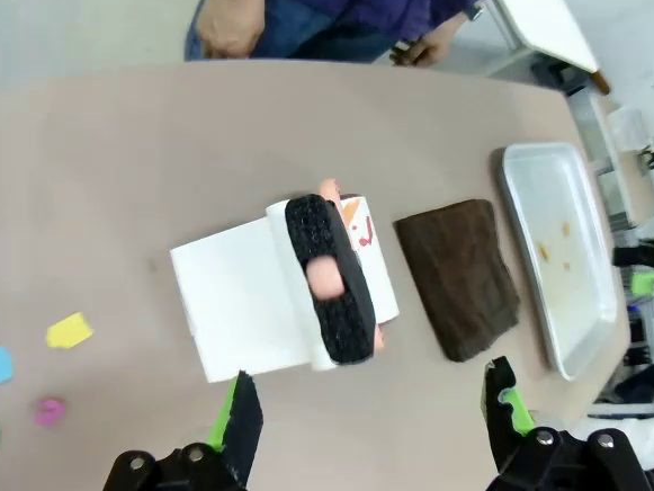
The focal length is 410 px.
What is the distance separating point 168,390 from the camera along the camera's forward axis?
0.276 meters

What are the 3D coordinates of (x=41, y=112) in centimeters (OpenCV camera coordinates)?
(-22.8, -10.5, 25.7)

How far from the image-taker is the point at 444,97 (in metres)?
0.498

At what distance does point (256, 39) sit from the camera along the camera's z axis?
469 millimetres

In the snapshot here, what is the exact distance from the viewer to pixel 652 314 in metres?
1.468

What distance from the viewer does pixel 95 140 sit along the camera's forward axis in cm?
27.9

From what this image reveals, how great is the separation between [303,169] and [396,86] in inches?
7.14

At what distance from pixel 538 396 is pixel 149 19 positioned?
4.602 feet

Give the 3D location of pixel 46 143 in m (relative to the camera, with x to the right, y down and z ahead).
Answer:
(-0.217, -0.078, 0.258)

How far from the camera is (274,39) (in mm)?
488

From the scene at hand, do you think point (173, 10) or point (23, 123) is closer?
point (23, 123)

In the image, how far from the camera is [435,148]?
468 mm

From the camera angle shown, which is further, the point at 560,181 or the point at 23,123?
the point at 560,181

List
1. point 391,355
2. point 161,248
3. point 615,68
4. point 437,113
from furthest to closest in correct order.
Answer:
point 615,68, point 437,113, point 391,355, point 161,248

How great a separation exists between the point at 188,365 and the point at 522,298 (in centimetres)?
43.4

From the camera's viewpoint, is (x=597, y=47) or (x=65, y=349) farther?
(x=597, y=47)

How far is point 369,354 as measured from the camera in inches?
7.23

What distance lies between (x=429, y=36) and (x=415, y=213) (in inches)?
16.95

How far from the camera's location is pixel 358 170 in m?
0.402

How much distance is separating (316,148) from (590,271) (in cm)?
55.5

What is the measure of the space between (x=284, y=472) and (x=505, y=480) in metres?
0.279

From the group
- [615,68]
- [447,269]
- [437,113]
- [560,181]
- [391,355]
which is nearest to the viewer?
[391,355]

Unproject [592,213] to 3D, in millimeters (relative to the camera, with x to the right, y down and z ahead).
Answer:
(501, -60, 658)
